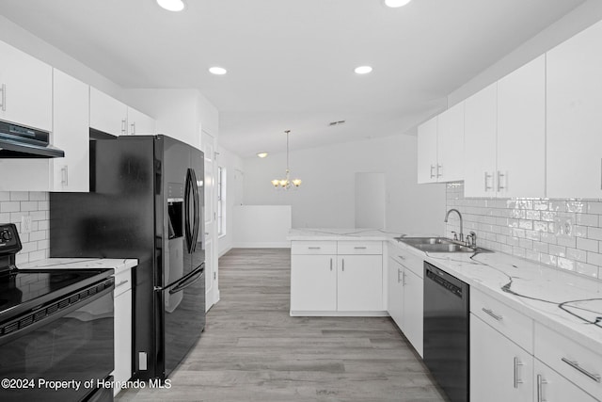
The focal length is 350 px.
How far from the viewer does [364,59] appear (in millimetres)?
2824

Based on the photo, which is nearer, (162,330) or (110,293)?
(110,293)

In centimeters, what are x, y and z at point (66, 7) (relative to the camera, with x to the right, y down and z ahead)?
(-138, -114, 203)

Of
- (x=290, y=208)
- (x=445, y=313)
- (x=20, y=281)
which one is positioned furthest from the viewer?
(x=290, y=208)

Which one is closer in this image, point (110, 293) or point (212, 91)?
point (110, 293)

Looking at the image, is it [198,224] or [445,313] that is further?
[198,224]

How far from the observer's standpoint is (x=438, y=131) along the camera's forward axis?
2.98m

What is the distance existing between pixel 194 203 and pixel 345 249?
1.72 meters

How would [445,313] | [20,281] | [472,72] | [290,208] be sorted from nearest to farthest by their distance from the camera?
[20,281]
[445,313]
[472,72]
[290,208]

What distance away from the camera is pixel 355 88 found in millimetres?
3666

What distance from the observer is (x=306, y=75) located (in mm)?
3215

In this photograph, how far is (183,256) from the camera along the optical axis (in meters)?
2.78

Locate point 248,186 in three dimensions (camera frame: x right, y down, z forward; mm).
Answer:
(-1544, -417, 10203)

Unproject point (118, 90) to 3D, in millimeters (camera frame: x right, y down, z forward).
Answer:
(-1887, -1135, 3559)

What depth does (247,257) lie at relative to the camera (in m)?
7.65

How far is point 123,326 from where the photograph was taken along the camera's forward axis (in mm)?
2305

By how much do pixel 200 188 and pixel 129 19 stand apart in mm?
1438

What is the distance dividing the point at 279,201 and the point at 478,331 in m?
8.47

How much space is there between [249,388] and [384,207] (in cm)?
788

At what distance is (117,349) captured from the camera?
2217mm

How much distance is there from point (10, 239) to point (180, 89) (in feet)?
7.12

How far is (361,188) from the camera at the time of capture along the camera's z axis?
9883 millimetres

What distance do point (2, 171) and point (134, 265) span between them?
0.93m
